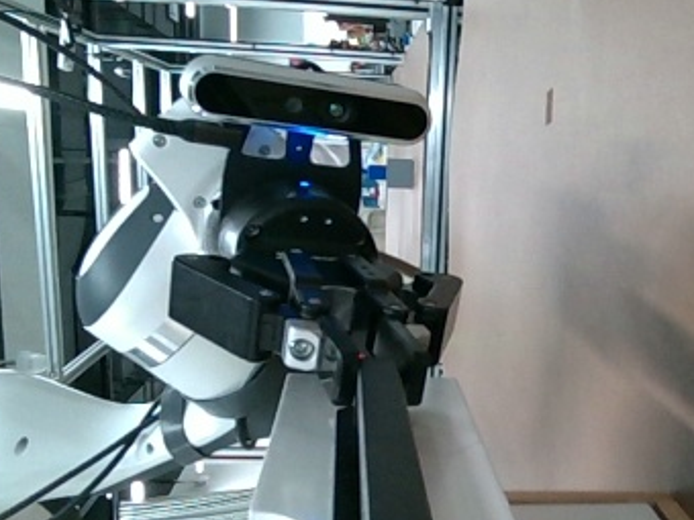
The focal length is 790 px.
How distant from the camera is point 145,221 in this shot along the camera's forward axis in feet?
1.482

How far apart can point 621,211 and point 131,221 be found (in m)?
0.289

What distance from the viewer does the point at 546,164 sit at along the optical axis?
2.257ft

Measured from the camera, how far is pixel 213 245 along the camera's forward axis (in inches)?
16.04

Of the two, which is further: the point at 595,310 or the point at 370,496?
the point at 595,310

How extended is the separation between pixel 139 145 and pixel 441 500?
26.1 centimetres

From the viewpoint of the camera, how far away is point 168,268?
44.8 cm

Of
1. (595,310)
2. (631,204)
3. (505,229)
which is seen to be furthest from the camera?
(505,229)

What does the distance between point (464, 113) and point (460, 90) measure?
5.9 centimetres

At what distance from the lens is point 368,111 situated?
15.45 inches

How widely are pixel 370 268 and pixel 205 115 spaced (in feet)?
0.378

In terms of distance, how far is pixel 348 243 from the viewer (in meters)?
0.375

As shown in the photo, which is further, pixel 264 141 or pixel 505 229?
pixel 505 229

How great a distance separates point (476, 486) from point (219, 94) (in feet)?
0.753

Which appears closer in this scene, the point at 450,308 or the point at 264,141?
the point at 450,308

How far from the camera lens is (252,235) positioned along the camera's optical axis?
37.1 centimetres

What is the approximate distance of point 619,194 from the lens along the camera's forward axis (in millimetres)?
486

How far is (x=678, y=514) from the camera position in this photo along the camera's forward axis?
360mm

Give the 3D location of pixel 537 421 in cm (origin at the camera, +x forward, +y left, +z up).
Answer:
(68.5, -17.1, -14.4)

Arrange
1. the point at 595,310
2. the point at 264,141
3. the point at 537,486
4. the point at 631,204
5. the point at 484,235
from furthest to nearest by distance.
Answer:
1. the point at 484,235
2. the point at 537,486
3. the point at 595,310
4. the point at 631,204
5. the point at 264,141

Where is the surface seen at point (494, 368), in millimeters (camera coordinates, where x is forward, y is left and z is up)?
(909, -174, -127)

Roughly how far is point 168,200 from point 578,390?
0.314m

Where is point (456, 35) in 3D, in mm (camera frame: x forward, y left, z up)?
(1793, -247, 498)
